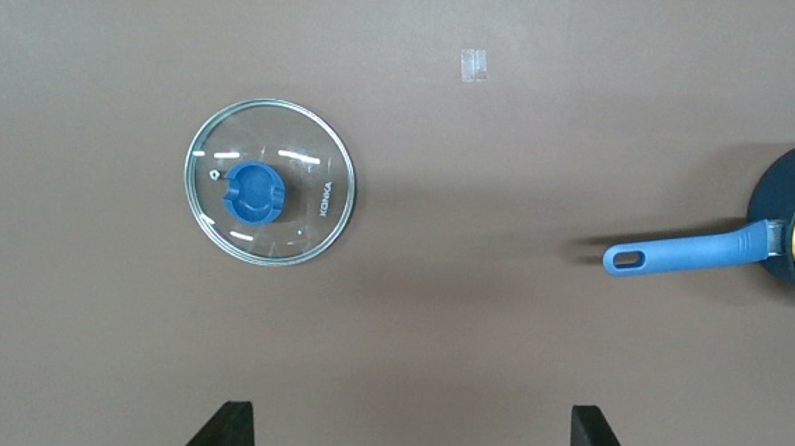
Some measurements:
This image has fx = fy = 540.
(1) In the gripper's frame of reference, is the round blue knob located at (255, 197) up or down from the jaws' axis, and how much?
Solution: up: 0.045 metres
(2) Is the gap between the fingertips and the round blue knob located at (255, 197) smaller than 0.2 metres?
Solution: nope
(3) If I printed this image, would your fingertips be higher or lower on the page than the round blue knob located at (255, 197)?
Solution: lower
